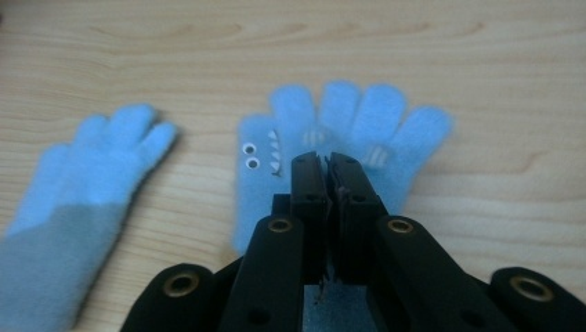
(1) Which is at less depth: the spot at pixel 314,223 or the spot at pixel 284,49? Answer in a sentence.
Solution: Of the spot at pixel 314,223 and the spot at pixel 284,49, the camera is closer to the spot at pixel 314,223.
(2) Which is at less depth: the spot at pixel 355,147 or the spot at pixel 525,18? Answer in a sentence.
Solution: Of the spot at pixel 355,147 and the spot at pixel 525,18, the camera is closer to the spot at pixel 355,147.
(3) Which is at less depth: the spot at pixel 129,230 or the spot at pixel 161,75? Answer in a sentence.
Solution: Of the spot at pixel 129,230 and the spot at pixel 161,75, the camera is closer to the spot at pixel 129,230.
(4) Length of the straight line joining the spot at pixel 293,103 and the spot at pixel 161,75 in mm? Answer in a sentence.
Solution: The distance from the spot at pixel 293,103 to the spot at pixel 161,75 is 106 mm.
